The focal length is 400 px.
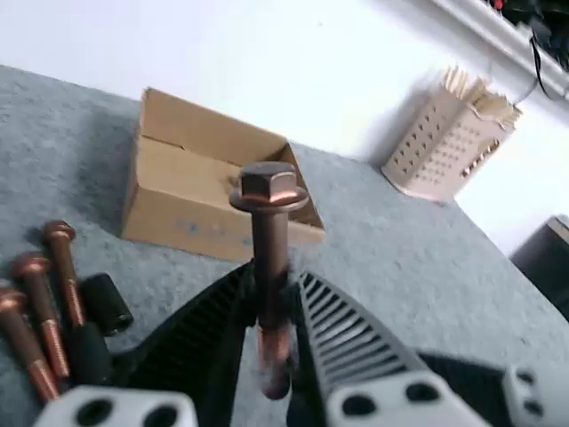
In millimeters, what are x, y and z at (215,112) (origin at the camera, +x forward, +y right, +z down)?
(391, -67, -98)

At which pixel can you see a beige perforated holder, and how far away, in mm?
[442,143], 533 mm

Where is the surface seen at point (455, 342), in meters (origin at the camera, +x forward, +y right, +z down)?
(0.387, 0.164, 0.124)

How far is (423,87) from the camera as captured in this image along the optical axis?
554mm

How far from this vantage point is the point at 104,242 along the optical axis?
0.884 ft

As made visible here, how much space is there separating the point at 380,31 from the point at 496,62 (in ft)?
0.666

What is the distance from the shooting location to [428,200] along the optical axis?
62.3 centimetres

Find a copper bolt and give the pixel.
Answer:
[268,189]

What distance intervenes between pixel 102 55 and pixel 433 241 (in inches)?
17.88

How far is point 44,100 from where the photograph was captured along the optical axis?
1.172 feet

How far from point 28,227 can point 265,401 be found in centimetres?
17.9

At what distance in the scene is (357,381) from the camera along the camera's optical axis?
7.8 centimetres

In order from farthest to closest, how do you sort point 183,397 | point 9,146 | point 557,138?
point 557,138 > point 9,146 > point 183,397

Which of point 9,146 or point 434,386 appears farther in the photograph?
point 9,146

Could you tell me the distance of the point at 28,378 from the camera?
0.186 meters

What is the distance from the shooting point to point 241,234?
0.980 ft

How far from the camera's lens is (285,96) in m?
0.496

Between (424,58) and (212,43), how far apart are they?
27.4 centimetres

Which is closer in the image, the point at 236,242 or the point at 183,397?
the point at 183,397

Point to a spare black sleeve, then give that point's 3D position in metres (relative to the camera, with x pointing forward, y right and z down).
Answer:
[108, 303], at (0.221, -0.097, 0.050)
